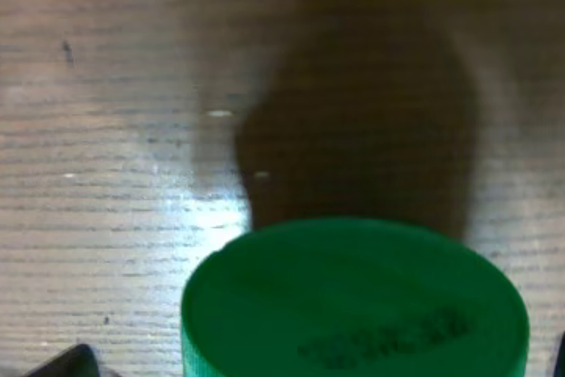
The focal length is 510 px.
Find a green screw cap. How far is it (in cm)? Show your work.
Pixel: (356, 323)
Edges: (183, 350), (526, 350)
Size in the image = 526 − 183 = 343 px
Real size ≈ 5.7 cm
Depth = focal length × real size ÷ size in the image = 510 × 5.7 ÷ 343 = 8.5 cm
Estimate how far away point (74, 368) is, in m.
0.09
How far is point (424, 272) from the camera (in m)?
0.10
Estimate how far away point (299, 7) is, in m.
0.11
